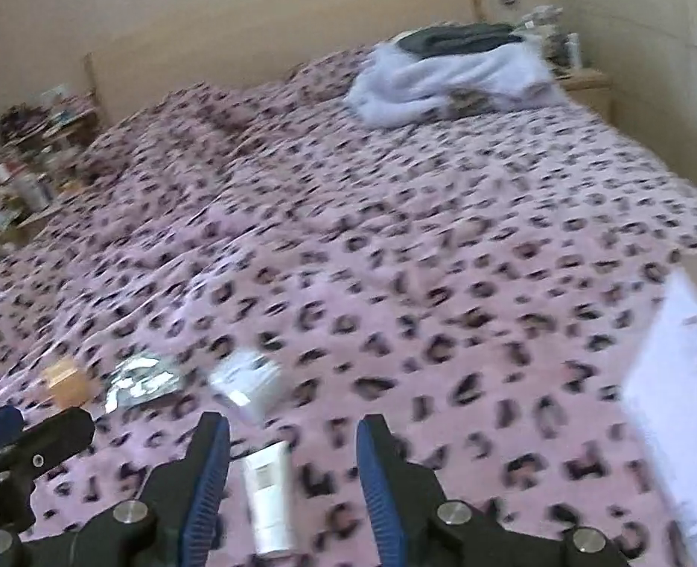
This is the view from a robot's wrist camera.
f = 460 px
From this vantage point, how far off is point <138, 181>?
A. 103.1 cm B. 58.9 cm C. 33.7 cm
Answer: A
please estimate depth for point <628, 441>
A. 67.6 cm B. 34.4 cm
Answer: B
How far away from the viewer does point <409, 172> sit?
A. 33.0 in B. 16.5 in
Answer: A
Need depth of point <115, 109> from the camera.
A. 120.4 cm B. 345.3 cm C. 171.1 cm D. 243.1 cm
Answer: C
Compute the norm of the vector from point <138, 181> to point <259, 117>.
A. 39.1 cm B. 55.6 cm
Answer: A
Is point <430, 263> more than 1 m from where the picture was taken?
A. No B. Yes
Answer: A
